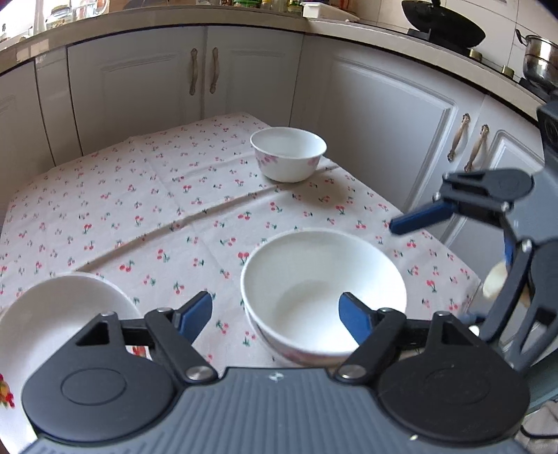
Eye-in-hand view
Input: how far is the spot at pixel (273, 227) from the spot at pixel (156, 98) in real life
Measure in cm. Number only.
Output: 56.7
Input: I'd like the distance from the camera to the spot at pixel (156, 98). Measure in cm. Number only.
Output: 58.8
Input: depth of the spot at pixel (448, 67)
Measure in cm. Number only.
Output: 41.3
